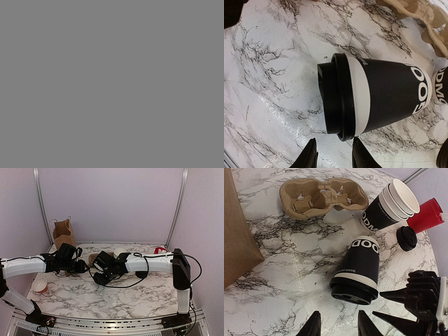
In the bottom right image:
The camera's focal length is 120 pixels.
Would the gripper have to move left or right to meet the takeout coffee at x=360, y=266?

Right for the takeout coffee at x=360, y=266.

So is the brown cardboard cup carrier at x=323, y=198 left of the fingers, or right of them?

Going by the photo, left.

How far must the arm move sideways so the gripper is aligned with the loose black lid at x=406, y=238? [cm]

That's 22.4 centimetres right.

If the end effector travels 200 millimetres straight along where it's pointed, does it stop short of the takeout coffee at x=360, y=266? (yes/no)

No

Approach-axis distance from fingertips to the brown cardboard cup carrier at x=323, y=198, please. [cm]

Still 20.0 centimetres.

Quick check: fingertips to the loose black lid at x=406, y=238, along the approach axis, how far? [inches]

Approx. 10.7 inches.

